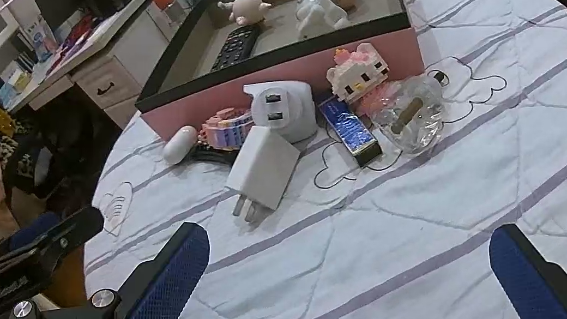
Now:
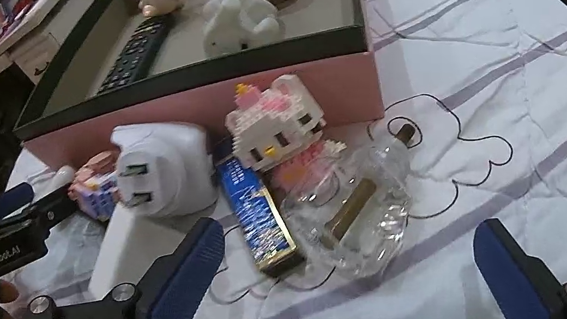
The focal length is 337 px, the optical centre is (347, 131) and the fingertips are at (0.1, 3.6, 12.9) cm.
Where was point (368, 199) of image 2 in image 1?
[418, 109]
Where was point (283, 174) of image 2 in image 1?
[365, 102]
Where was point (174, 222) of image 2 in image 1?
[290, 142]
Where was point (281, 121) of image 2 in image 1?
[365, 65]
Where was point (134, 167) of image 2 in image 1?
[271, 96]
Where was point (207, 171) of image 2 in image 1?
[313, 109]
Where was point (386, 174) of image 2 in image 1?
[429, 93]
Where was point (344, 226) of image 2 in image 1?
[405, 121]
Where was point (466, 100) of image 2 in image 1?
[475, 57]
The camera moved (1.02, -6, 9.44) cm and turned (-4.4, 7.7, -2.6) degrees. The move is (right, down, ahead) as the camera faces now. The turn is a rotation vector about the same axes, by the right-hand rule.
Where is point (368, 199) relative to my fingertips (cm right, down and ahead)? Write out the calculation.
Same point in image 1: (418, 109)
Lens distortion: small
Without the rotation = (418, 109) rotated by (4.4, -7.7, 2.6) degrees = (374, 86)
Disparity in y = 86 - 199 = -113 px
Pixels from centre = 86 - 131 = -45 px
Depth = (focal length × move down - pixels from centre × move ahead) / disparity = (337 × (-6) - (-45) × 9.44) / (-113) = (-2022 - (-424.8)) / (-113) = -1597.2 / (-113) = 14.1 cm
Right of the camera = (x - centre x) × depth / focal length = (368 - 347) × 14.1 / 337 = 0.9 cm
Down from the camera = (y - centre y) × depth / focal length = (199 - 131) × 14.1 / 337 = 2.8 cm
From the fingertips = (right, down, depth) - fingertips = (0.9, 2.8, 14.1) - (0.1, 3.6, 12.9) = (0.8, -0.8, 1.2) cm
Between the fingers? maybe
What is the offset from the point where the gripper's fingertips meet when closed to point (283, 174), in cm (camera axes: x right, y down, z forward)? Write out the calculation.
Same point in image 1: (365, 102)
Lens distortion: small
Without the rotation = (365, 102) rotated by (4.4, -7.7, 2.6) degrees = (321, 75)
Disparity in y = 75 - 174 = -99 px
Pixels from centre = 75 - 131 = -56 px
Depth = (focal length × move down - pixels from centre × move ahead) / disparity = (337 × (-6) - (-56) × 9.44) / (-99) = (-2022 - (-528.64)) / (-99) = -1493.36 / (-99) = 15.1 cm
Right of the camera = (x - centre x) × depth / focal length = (283 - 347) × 15.1 / 337 = -2.9 cm
Down from the camera = (y - centre y) × depth / focal length = (174 - 131) × 15.1 / 337 = 1.9 cm
From the fingertips = (right, down, depth) - fingertips = (-2.9, 1.9, 15.1) - (0.1, 3.6, 12.9) = (-3.0, -1.7, 2.2) cm
Between the fingers? no
